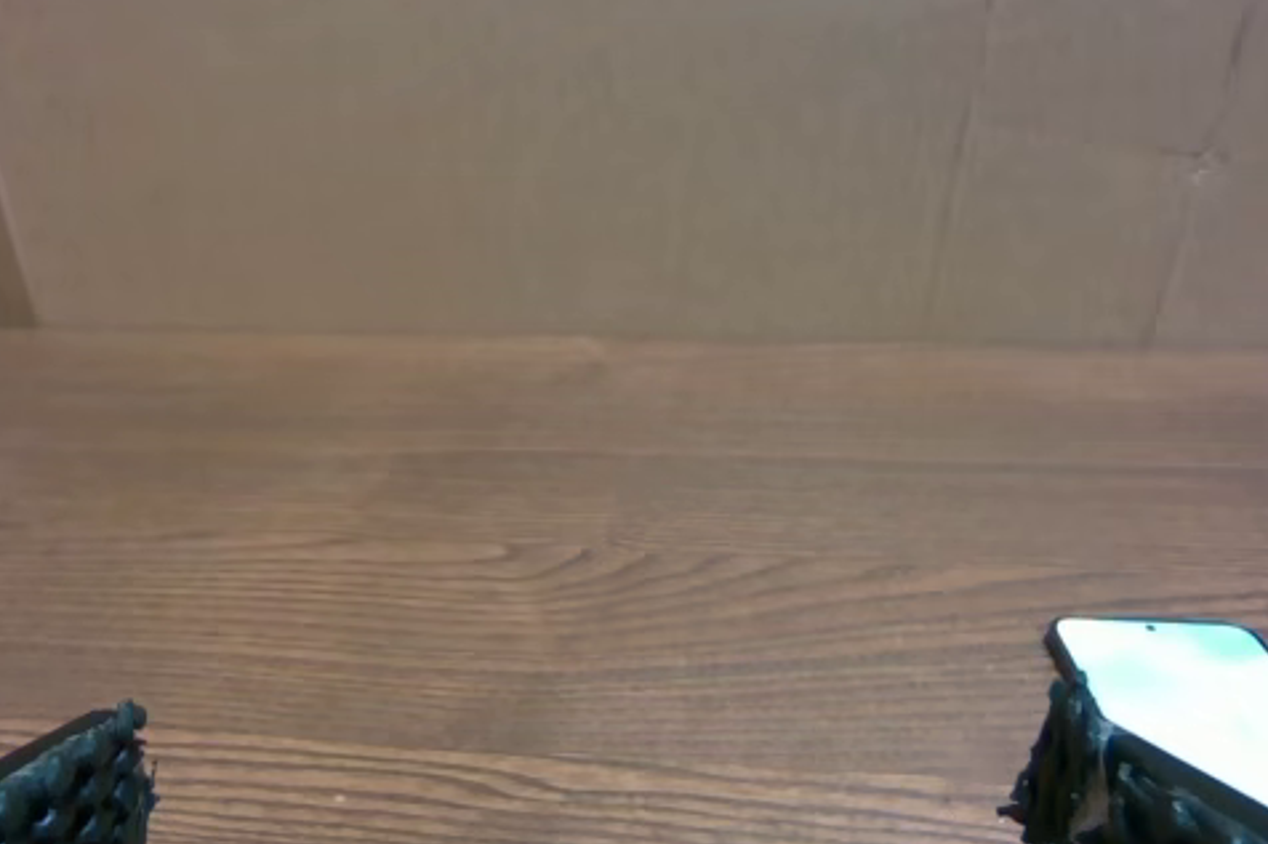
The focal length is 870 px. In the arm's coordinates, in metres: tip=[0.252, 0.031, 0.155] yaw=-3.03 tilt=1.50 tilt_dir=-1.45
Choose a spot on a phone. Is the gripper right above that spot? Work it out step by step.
Phone: at (1229, 725)
Where the gripper would land: below the picture
Gap right in the picture ≈ 0.229 m
Gap up in the picture ≈ 0.145 m
Picture right, in the arm's axes = (cos(yaw), sin(yaw)) = (cos(-3.03), sin(-3.03)) = (-0.994, -0.111)
Picture up, in the arm's axes = (-sin(yaw), cos(yaw)) = (0.111, -0.994)
Move = gap right · picture right + gap up · picture up = 0.229 · (-0.994, -0.111) + 0.145 · (0.111, -0.994) = (-0.212, -0.170) m
Goal = tip + move = (0.252, 0.031) + (-0.212, -0.170) = (0.040, -0.139) m
Length of the move = √((-0.212)² + (-0.170)²) = 0.272 m
Lined up (within 0.02 m)? 0.272 ≥ 0.02, so no
